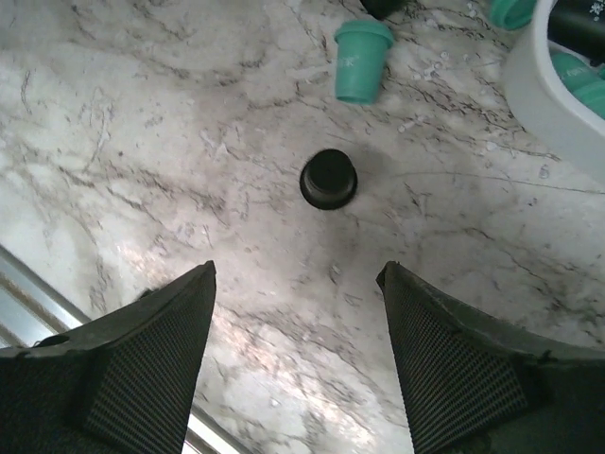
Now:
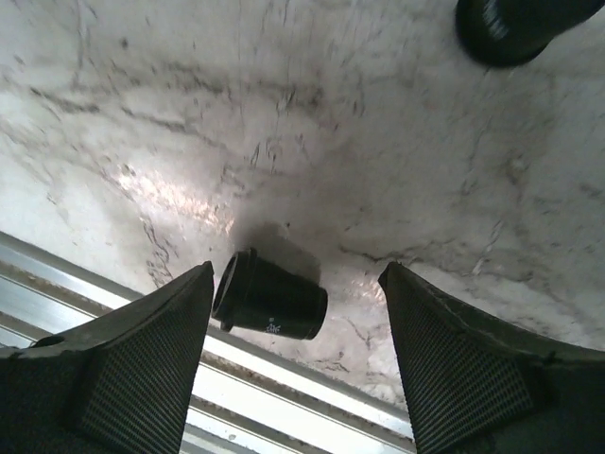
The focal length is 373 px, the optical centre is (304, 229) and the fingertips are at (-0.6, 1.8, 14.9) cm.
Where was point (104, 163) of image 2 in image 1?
[86, 217]
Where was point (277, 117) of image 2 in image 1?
[195, 212]
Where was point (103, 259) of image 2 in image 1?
[63, 279]
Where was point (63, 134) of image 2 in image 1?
[67, 196]
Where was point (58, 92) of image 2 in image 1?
[74, 172]
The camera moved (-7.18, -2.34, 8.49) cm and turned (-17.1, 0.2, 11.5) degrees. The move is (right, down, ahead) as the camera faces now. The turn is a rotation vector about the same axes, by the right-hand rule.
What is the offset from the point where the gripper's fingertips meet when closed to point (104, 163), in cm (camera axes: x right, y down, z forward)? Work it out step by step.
In image 1: (86, 217)
Lens distortion: small, but the parallax is too slight for a reliable depth
Estimated depth ≈ 16.6 cm
Right of the camera = (x - centre x) * depth / focal length = (104 - 304) * 16.6 / 373 = -8.9 cm
Down from the camera = (y - centre y) * depth / focal length = (163 - 229) * 16.6 / 373 = -2.9 cm
From the fingertips = (right, down, depth) - fingertips = (-8.9, -2.9, 16.6) - (-0.6, 1.8, 14.9) = (-8.3, -4.7, 1.7) cm
Would the fingertips close on that exact spot? no
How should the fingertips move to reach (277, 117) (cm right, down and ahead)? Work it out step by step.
In image 1: (195, 212)
Lens distortion: small
Without the rotation = (195, 212) rotated by (17.1, -0.2, -11.5) degrees = (175, 120)
Disparity in x = 175 - 277 = -102 px
Pixels from centre = 175 - 304 = -129 px
Depth = (focal length * move right - pixels from centre * move ahead) / disparity = (373 * (-7.18) - (-129) * 8.49) / (-102) = (-2678.14 - (-1095.21)) / (-102) = -1582.93 / (-102) = 15.5 cm
Right of the camera = (x - centre x) * depth / focal length = (277 - 304) * 15.5 / 373 = -1.1 cm
Down from the camera = (y - centre y) * depth / focal length = (117 - 229) * 15.5 / 373 = -4.7 cm
From the fingertips = (right, down, depth) - fingertips = (-1.1, -4.7, 15.5) - (-0.6, 1.8, 14.9) = (-0.5, -6.5, 0.6) cm
Would the fingertips close on that exact spot? no
